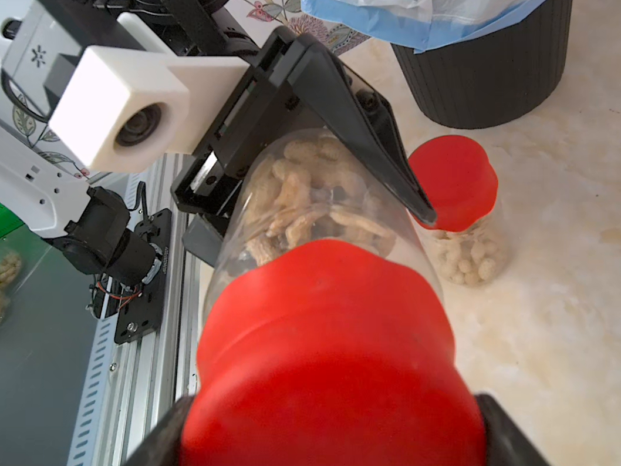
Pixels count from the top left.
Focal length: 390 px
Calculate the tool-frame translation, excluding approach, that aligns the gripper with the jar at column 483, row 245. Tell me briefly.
Go 13.1 centimetres right and 10.0 centimetres down.
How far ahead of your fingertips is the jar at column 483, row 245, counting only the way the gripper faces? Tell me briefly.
Roughly 23.3 centimetres.
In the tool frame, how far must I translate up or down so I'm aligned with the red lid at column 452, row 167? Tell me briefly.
Move the gripper 2.5 centimetres down.
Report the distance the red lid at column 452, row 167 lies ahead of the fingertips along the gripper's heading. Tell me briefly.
21.7 centimetres along the approach axis.
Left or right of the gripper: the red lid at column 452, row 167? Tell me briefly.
Hmm, right.
